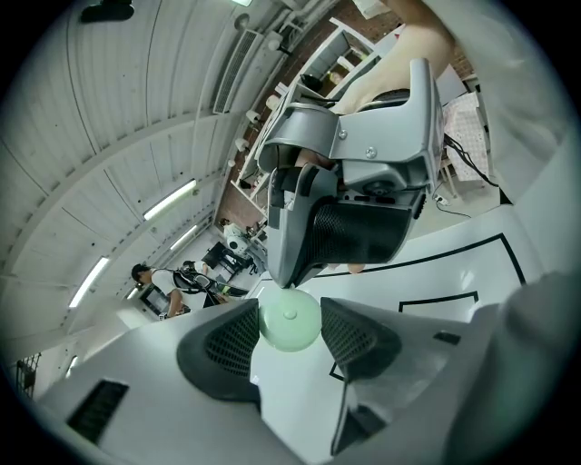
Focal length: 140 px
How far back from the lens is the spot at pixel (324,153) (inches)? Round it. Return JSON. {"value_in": 4}
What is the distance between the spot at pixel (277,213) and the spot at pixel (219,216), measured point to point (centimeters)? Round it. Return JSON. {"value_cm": 625}
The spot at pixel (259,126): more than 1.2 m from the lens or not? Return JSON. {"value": true}
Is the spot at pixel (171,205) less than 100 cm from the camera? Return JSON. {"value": false}
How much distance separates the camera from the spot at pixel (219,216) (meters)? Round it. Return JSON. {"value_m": 5.55}
